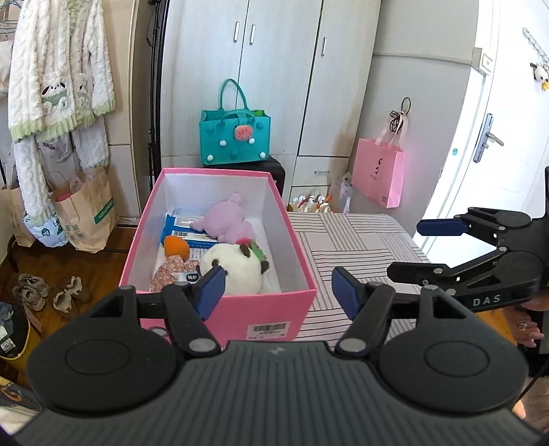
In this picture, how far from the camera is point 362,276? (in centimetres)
42.2 centimetres

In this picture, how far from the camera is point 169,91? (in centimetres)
92.7 centimetres

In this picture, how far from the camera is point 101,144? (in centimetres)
97.1 centimetres

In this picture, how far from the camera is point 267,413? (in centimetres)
3.7 centimetres

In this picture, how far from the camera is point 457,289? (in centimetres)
13.5 centimetres

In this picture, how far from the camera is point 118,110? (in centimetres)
96.8 centimetres

